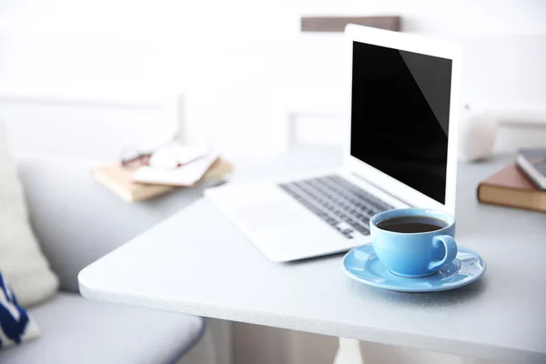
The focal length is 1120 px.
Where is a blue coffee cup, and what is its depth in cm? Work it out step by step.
Location: (413, 243)
Opposite edges: (371, 236), (456, 245)
Span in pixels = √((456 - 371)² + (245 - 236)²) = 85 px
Actual span ≈ 9.4 cm
Distance = focal length × actual span / span in pixels = 1120 × 9.4 / 85 = 123.9 cm
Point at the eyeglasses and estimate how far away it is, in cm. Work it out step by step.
Location: (160, 156)
Opposite edges: (119, 158), (205, 154)
Span in pixels = √((205 - 119)² + (158 - 154)²) = 86 px
Actual span ≈ 13.9 cm
Distance = focal length × actual span / span in pixels = 1120 × 13.9 / 86 = 181.0 cm
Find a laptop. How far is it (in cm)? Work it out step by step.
Location: (372, 152)
Opposite edges: (267, 256), (460, 48)
Span in pixels = √((460 - 267)² + (256 - 48)²) = 284 px
Actual span ≈ 36.1 cm
Distance = focal length × actual span / span in pixels = 1120 × 36.1 / 284 = 142.4 cm
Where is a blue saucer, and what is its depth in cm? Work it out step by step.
Location: (436, 282)
Opposite edges: (343, 269), (481, 275)
Span in pixels = √((481 - 343)² + (275 - 269)²) = 138 px
Actual span ≈ 15.5 cm
Distance = focal length × actual span / span in pixels = 1120 × 15.5 / 138 = 125.8 cm
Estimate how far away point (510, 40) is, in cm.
179.3
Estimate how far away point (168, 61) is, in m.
2.052
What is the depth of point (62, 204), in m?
1.857
